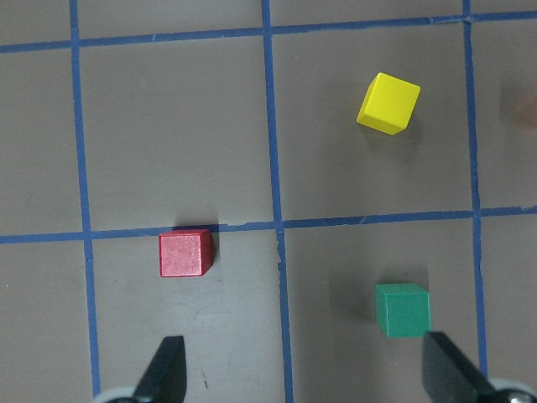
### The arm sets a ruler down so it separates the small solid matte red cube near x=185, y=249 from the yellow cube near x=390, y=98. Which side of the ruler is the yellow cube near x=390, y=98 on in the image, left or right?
right

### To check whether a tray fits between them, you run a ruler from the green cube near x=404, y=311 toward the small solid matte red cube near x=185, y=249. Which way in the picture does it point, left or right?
left

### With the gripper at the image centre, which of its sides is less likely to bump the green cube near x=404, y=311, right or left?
left

